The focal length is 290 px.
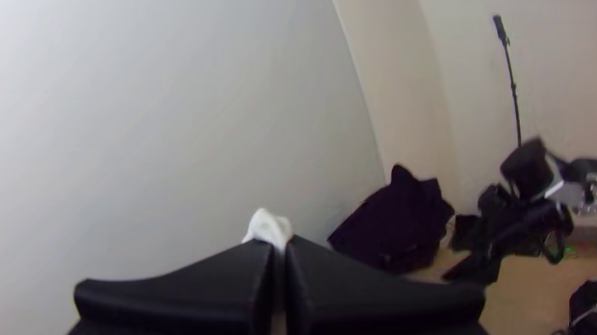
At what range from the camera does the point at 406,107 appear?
132.0 cm

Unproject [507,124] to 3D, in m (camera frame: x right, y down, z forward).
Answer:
(1.274, -0.252, 1.428)

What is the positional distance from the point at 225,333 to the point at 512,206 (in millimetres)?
426

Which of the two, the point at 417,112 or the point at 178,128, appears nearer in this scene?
the point at 178,128

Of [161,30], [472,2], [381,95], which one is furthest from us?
[472,2]

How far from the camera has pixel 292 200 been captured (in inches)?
33.68

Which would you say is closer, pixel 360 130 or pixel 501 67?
pixel 360 130

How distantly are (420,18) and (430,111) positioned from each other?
0.60 metres

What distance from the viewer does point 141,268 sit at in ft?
1.85

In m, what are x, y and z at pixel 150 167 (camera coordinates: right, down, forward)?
(-0.327, 0.000, 0.589)

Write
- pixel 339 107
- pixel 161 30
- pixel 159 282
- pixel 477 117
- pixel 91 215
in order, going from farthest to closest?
pixel 477 117 → pixel 339 107 → pixel 161 30 → pixel 91 215 → pixel 159 282

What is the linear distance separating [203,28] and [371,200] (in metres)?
0.64

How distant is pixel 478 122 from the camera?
1572mm

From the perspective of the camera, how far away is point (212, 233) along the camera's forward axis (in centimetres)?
68.5

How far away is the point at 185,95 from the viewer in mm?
644

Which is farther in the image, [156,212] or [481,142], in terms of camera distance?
[481,142]

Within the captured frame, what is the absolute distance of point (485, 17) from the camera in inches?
51.06

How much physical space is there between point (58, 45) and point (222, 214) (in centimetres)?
57.3

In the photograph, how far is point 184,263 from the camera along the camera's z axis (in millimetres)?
632

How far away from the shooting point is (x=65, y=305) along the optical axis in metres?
0.43

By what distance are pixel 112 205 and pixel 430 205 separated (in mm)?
739

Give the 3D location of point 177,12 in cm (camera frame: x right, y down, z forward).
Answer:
(-29.9, -39.3, 61.6)

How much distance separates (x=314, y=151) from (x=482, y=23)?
1390mm
